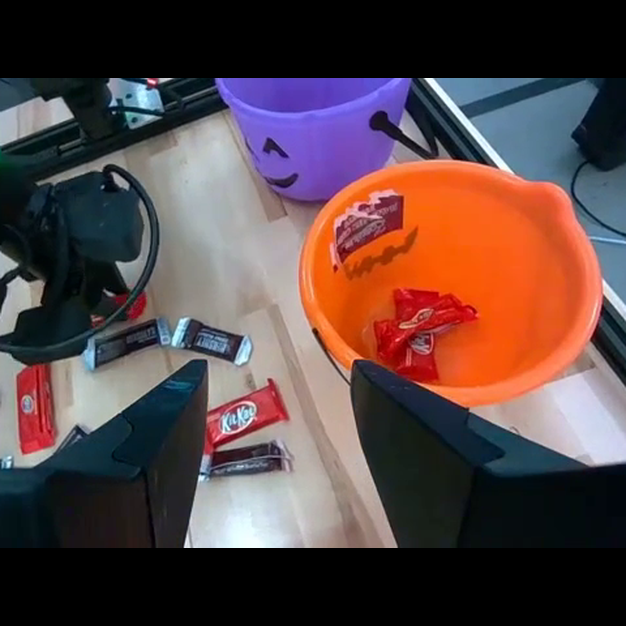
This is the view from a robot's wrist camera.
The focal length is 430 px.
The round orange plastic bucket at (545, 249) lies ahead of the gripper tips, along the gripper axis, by 166 mm.
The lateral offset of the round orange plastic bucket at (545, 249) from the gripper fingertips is 175 mm to the right.
